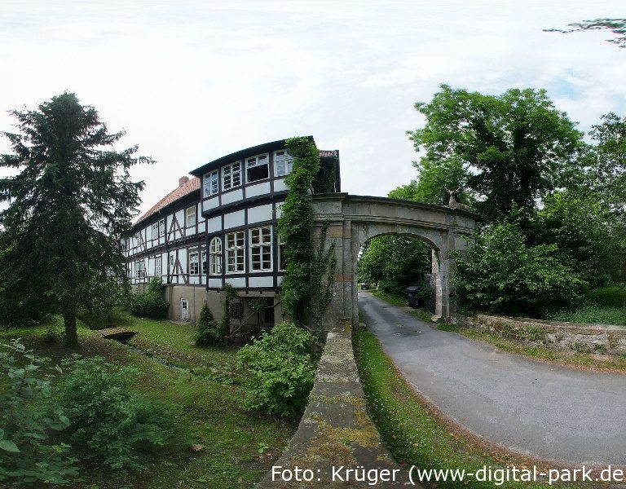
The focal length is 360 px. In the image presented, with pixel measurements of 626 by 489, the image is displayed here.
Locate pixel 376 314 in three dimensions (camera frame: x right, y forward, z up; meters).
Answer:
(3.70, 21.06, -4.03)

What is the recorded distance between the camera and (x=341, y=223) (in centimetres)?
1436

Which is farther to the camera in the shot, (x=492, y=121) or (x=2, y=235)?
(x=492, y=121)

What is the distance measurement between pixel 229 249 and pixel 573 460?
50.7 feet

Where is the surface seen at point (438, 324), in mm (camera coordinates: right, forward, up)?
(5431, 15812, -3485)

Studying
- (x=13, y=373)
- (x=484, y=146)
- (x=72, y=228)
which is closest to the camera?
(x=13, y=373)

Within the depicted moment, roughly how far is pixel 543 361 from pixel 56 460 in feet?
35.4

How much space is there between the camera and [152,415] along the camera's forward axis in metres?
6.68

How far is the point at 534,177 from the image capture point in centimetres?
2034

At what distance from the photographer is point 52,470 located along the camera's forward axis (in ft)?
11.8

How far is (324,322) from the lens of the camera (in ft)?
46.3

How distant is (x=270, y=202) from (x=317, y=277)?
4309mm

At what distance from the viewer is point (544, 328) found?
422 inches

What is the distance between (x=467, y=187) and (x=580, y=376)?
15.3 metres

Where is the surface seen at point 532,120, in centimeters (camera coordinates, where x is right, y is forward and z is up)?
(1170, 1941, 662)

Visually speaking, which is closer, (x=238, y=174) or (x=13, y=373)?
(x=13, y=373)

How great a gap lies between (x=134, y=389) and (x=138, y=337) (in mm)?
10145

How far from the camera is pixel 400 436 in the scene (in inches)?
224

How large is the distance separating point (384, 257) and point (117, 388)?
31.1m

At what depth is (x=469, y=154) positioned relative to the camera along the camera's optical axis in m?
20.6

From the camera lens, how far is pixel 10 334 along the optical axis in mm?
14805

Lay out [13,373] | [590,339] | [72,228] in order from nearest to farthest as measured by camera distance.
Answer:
[13,373], [590,339], [72,228]

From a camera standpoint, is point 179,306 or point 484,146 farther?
point 179,306
